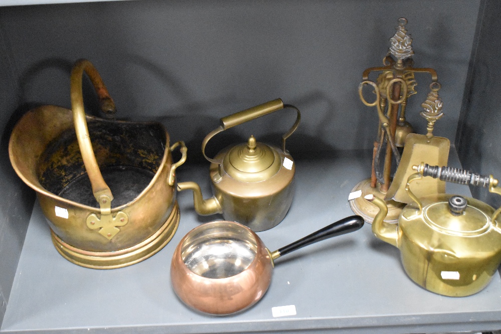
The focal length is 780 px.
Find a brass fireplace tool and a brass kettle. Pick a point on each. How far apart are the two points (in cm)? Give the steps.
Brass fireplace tool: at (390, 121), depth ≈ 149.1 cm
Brass kettle: at (248, 176), depth ≈ 152.0 cm
Offset across the image ≈ 28.9 cm
Depth offset = 152.0 - 149.1 = 2.9 cm
Distance = √(offset across the image² + depth offset²) = √(28.9² + 2.9²) = 29.0 cm
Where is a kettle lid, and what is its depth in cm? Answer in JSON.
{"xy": [457, 217], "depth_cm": 139.0}
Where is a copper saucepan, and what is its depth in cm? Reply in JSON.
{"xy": [233, 264], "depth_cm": 151.2}
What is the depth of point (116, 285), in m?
1.49
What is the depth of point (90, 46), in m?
1.58
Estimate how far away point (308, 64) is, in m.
1.63
